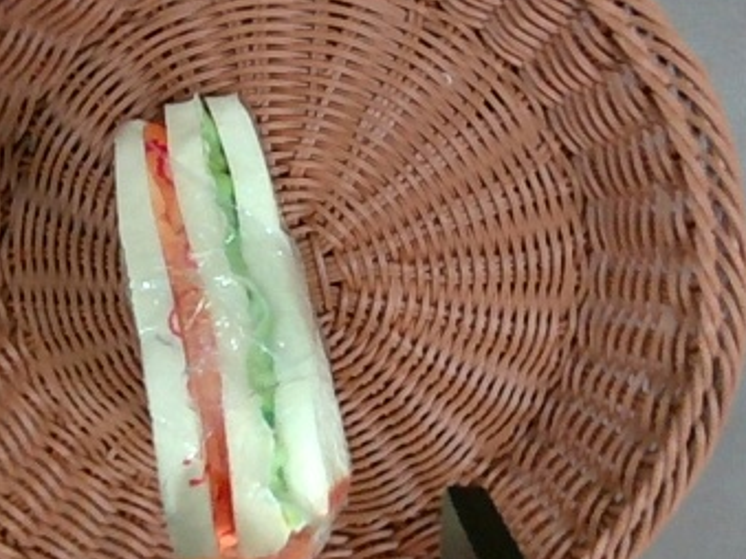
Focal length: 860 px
how much to move the arm left or right and up or down so it lines up with the sandwich @ 223,344
[millimetres]
Answer:
right by 2 millimetres; up by 6 millimetres
what's the forward distance to the sandwich @ 223,344 from the fingertips along the gripper's axis
[millimetres]
Answer:
80 millimetres
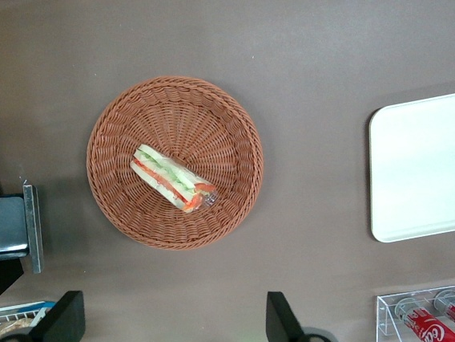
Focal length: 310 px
how much to move the arm left or right and up or down so it lines up with the sandwich @ 172,179
[millimetres]
Answer:
left by 29 millimetres; up by 26 millimetres
what's the forward distance to the round reddish-brown basket @ 110,120 from the fingertips along the gripper's axis
[millimetres]
Answer:
358 millimetres
